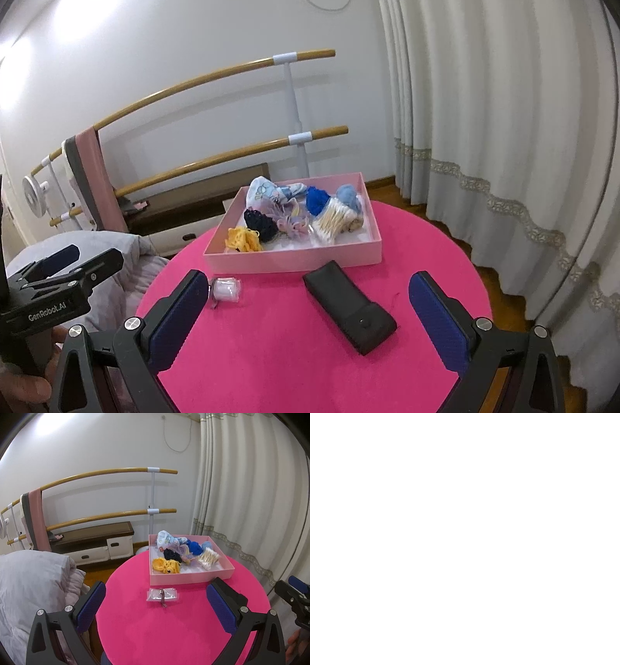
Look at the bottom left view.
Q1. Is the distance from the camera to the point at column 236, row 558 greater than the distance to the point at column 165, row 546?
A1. yes

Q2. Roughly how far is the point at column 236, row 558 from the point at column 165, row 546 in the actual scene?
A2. 1183 millimetres

